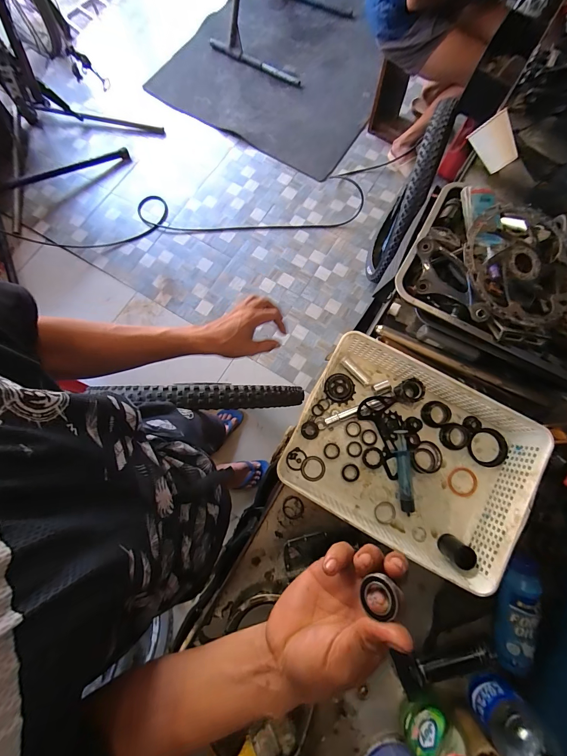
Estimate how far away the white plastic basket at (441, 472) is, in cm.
48.4
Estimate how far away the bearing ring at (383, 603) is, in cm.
23.1
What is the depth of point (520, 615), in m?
0.416
